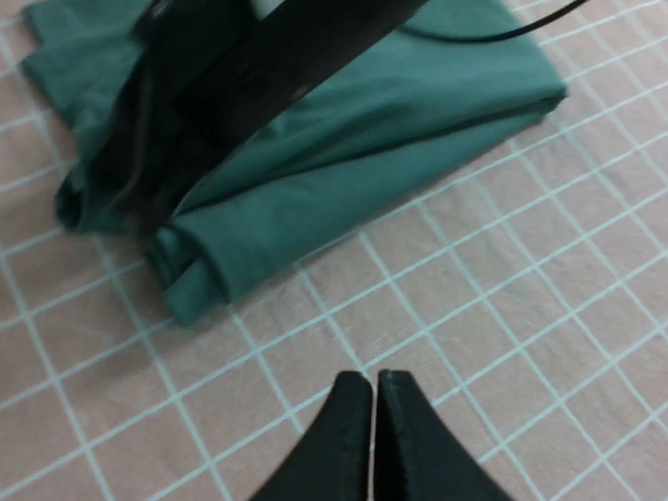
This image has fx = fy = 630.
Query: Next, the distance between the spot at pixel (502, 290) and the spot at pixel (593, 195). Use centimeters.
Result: 11.9 centimeters
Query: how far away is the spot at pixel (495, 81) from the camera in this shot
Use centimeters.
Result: 44.2 centimeters
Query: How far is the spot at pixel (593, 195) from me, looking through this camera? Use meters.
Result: 0.459 meters
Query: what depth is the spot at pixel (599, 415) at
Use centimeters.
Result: 37.5 centimeters
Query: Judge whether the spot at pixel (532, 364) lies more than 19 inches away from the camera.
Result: nope
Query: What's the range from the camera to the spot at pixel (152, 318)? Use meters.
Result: 0.360 meters
